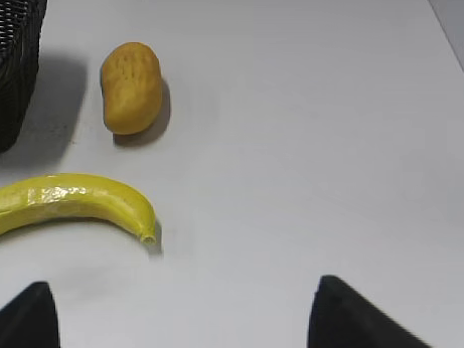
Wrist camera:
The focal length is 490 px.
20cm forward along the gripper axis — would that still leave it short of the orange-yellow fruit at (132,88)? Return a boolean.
True

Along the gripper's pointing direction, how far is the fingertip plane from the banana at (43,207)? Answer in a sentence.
Projected onto the approach axis, the distance from the fingertips to the banana at (43,207) comes to 0.28m.

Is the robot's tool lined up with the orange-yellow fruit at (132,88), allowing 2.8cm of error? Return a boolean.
False

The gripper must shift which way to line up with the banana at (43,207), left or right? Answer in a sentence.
For alignment with the banana at (43,207), the direction of travel is left.

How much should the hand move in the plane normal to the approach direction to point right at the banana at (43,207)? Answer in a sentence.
The alignment correction needed for the banana at (43,207) in the end effector's frame is 0.11m left and 0.09m down.

